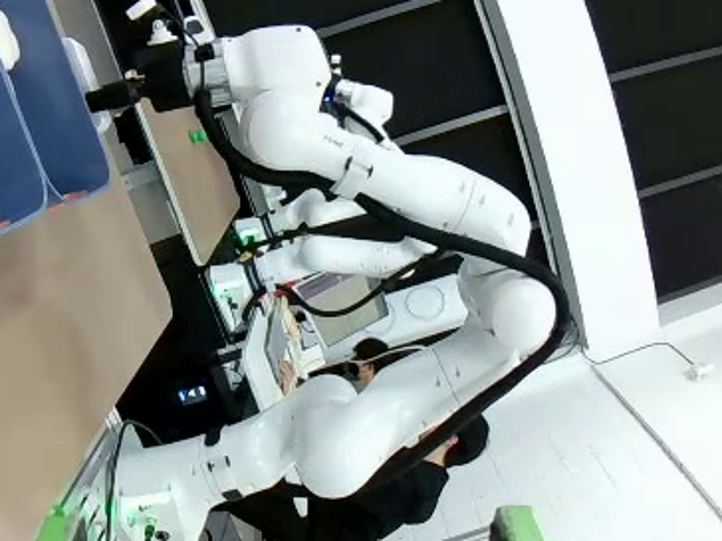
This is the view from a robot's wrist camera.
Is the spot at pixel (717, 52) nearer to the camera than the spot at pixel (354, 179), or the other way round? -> The spot at pixel (354, 179).
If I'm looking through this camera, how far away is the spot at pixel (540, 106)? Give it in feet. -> About 14 feet.
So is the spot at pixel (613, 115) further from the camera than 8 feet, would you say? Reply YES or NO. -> YES.
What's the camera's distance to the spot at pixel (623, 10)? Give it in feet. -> About 13 feet.
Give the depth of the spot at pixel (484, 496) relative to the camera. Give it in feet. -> About 12 feet.
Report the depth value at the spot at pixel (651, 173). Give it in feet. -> About 14 feet.
